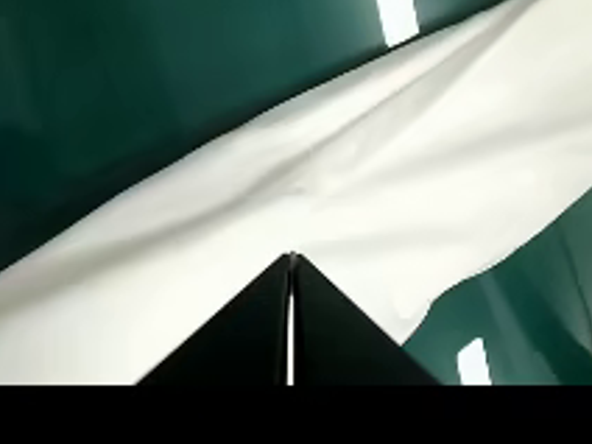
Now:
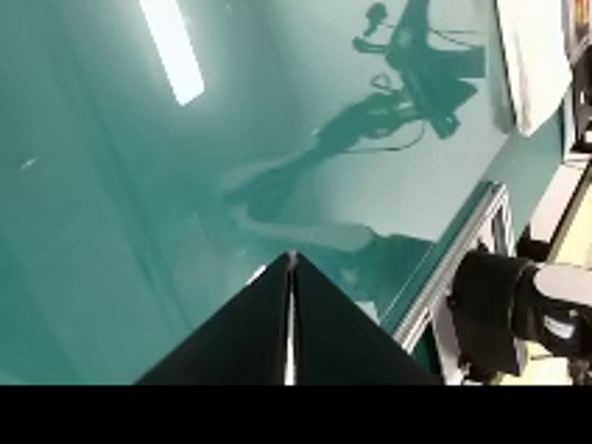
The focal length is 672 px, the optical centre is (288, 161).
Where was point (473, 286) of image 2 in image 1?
out of view
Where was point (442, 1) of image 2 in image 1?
out of view
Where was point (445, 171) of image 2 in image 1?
out of view
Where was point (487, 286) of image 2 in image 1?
out of view
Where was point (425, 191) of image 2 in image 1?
out of view
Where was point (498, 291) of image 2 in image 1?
out of view
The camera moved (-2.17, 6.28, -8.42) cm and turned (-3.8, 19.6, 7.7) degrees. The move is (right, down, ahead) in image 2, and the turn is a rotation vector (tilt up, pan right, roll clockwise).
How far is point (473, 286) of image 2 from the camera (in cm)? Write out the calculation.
In image 1: out of view, so can't triangulate
Estimated depth ≈ 78.6 cm
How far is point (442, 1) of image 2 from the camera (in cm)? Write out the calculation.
In image 1: out of view, so can't triangulate
Estimated depth ≈ 70.0 cm
